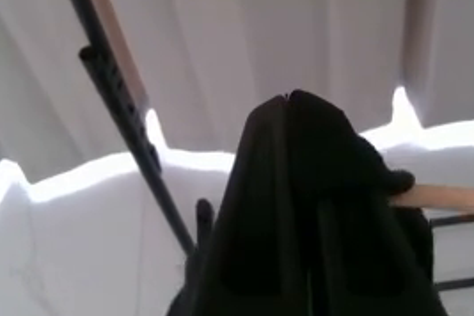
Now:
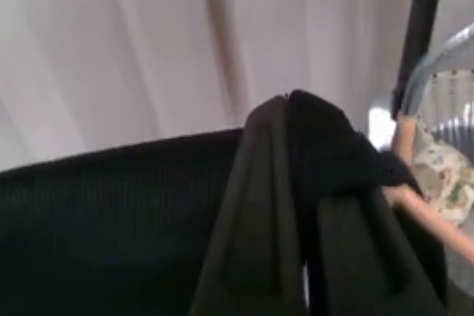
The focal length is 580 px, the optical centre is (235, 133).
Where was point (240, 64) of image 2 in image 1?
[430, 19]
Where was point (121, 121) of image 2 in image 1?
[290, 57]
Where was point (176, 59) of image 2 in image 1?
[363, 2]
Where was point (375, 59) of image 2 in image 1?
out of view
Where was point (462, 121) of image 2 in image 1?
out of view
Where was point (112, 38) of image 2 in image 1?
out of view
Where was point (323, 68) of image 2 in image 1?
out of view
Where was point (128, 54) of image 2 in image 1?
out of view
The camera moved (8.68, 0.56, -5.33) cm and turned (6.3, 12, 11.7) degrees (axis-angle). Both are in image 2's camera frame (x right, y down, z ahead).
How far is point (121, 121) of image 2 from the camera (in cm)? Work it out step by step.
Same point in image 1: (290, 57)
Lens distortion: small
Corrected for the turn = (290, 57) rotated by (-6.3, -12, -11.7) degrees = (159, 124)
Parallax in x = 159 - 121 = 38 px
Pixels from centre = 159 - 235 = -76 px
Depth = (focal length · move right - pixels from centre · move ahead) / parallax = (580 · 8.68 - (-76) · (-5.33)) / 38 = (5034.4 - 405.08) / 38 = 4629.32 / 38 = 121.8 cm
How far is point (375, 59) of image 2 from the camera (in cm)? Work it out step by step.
Same point in image 1: out of view, so can't triangulate
Depth ≈ 133.2 cm
